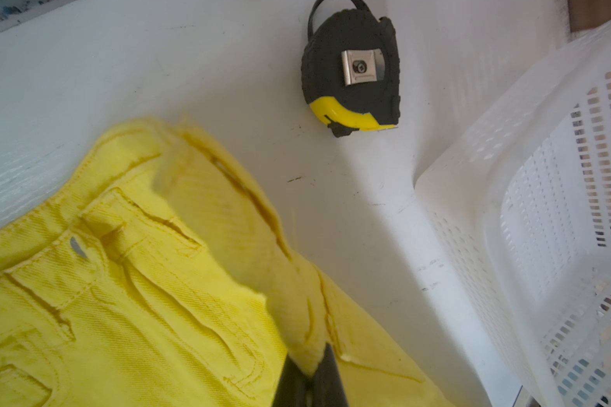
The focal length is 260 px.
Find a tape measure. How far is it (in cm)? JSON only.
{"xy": [351, 53], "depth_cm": 16.3}
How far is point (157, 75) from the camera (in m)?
0.159
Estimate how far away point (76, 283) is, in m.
0.150
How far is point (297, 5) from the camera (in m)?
0.180
